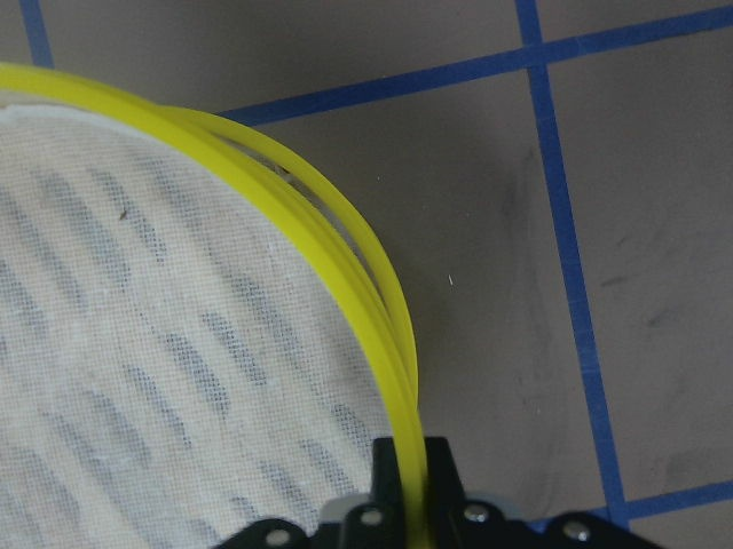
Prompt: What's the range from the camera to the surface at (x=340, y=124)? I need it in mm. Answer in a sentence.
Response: The depth of the surface at (x=340, y=124) is 263 mm.

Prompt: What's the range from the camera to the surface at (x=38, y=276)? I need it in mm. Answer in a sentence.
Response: The depth of the surface at (x=38, y=276) is 159 mm.

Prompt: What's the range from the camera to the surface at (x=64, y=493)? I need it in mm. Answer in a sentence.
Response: The depth of the surface at (x=64, y=493) is 165 mm.

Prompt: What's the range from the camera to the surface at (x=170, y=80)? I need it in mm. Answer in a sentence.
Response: The depth of the surface at (x=170, y=80) is 261 mm.

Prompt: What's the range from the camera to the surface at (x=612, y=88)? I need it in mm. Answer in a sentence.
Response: The depth of the surface at (x=612, y=88) is 261 mm.

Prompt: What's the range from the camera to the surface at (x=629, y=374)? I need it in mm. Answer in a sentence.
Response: The depth of the surface at (x=629, y=374) is 270 mm.

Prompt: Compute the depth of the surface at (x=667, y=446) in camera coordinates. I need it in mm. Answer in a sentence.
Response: The surface at (x=667, y=446) lies at roughly 272 mm from the camera.

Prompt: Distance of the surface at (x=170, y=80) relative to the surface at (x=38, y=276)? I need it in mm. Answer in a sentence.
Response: A string stretched from the surface at (x=38, y=276) to the surface at (x=170, y=80) would measure 140 mm.

